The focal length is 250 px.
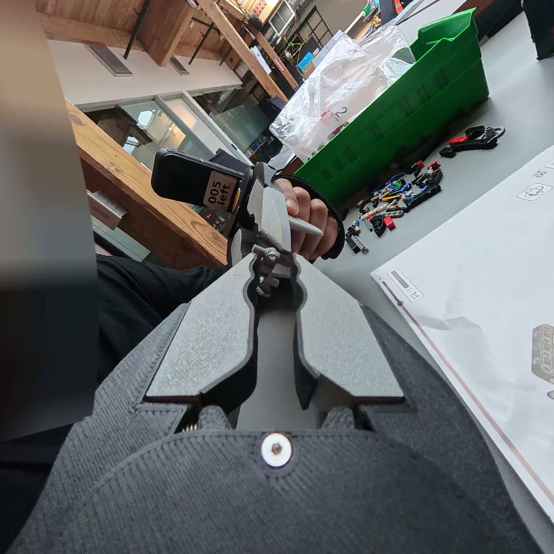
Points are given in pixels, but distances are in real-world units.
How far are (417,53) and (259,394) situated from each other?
643mm

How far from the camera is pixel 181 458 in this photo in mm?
48

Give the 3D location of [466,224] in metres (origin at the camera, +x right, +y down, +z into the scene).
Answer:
(0.179, -0.049, 0.235)

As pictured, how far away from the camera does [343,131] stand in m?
0.38

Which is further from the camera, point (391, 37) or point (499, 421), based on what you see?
point (391, 37)

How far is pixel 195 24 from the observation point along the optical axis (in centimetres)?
476.8

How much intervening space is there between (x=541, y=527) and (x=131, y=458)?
171mm

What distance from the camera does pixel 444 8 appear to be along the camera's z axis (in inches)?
21.84

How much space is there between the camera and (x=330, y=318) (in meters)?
0.09

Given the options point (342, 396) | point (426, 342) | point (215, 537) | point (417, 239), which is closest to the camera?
point (215, 537)

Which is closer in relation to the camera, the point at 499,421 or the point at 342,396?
the point at 342,396

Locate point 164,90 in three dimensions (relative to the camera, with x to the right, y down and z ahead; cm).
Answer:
(-179.9, -299.0, 400.5)

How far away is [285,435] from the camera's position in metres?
0.05

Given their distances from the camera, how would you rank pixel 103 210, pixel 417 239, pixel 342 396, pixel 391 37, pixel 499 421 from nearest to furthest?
pixel 342 396 → pixel 499 421 → pixel 417 239 → pixel 391 37 → pixel 103 210

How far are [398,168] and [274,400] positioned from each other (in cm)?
38.4

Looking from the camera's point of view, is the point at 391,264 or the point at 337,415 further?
the point at 391,264

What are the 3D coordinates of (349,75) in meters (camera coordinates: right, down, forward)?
(0.131, -0.365, 0.455)

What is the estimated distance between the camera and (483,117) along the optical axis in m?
0.32

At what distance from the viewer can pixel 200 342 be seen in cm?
7.8

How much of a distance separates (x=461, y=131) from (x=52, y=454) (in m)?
0.61

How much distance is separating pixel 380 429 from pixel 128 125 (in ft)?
15.85

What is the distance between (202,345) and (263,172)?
6.14 inches

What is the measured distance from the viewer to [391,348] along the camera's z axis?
78mm
